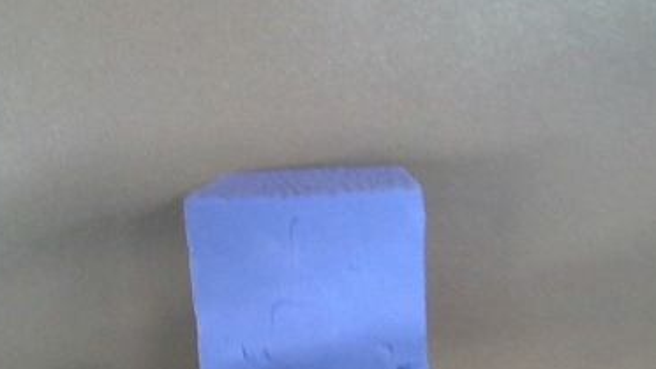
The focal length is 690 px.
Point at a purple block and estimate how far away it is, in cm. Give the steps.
Pixel: (304, 256)
Edge pixels: (195, 303), (423, 288)
Size in pixels = √((423 - 195)² + (303 - 288)²) = 228 px
Physical size ≈ 5.6 cm
Distance = focal length × physical size / size in pixels = 690 × 5.6 / 228 = 16.9 cm
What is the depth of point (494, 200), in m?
0.22
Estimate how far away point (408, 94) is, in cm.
21.6
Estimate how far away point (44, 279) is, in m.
0.23
